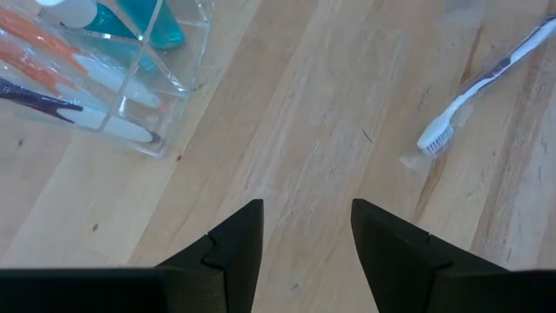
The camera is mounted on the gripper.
Q1. Ignoring left-right and up-down, how far ahead of the fingers along the gripper's axis is the holder located at x=105, y=73 (cm)? Answer in a sentence.
A1. For the fingertips to be even with the holder located at x=105, y=73, the arm must advance 9.5 centimetres.

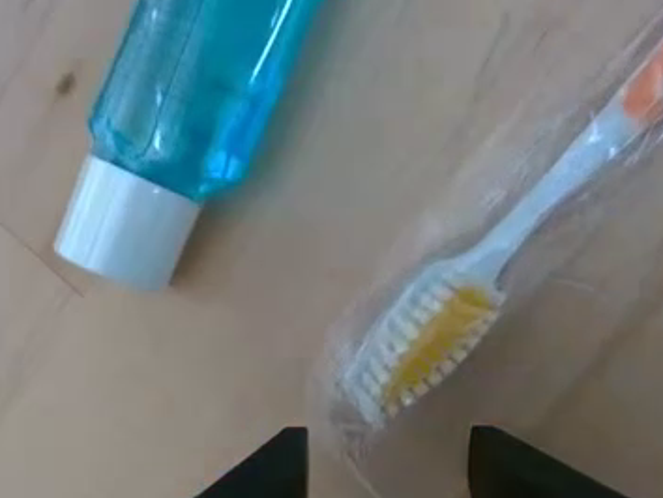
Q2. Ignoring left-right and up-down, how far ahead of the fingers along the gripper's axis is the wrapped orange-handled toothbrush located at x=547, y=205 (cm)? Answer in a sentence.
A2. For the fingertips to be even with the wrapped orange-handled toothbrush located at x=547, y=205, the arm must advance 0.8 centimetres.

